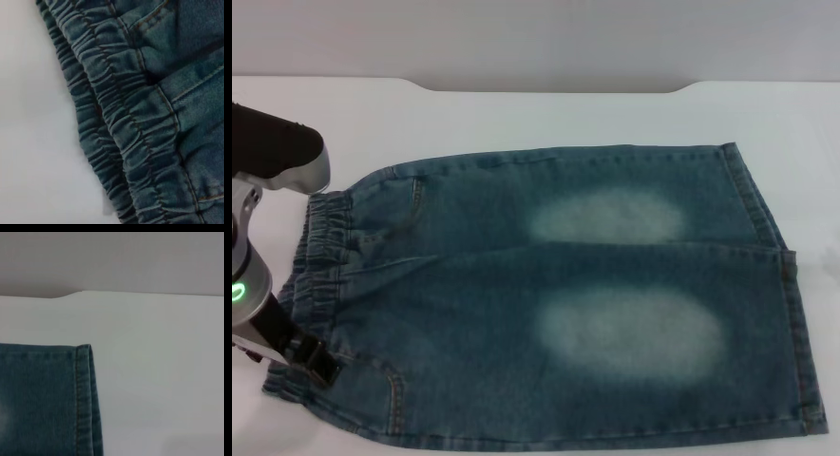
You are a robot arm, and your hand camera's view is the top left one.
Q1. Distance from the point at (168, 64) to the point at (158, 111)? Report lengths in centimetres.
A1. About 3.9 centimetres

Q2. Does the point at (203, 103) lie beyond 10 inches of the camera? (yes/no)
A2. No

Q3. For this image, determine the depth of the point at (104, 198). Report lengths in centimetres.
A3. About 21.4 centimetres

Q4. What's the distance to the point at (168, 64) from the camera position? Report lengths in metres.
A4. About 0.208 metres

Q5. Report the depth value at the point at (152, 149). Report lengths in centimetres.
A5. About 19.6 centimetres

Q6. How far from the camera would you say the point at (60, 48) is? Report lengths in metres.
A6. About 0.217 metres

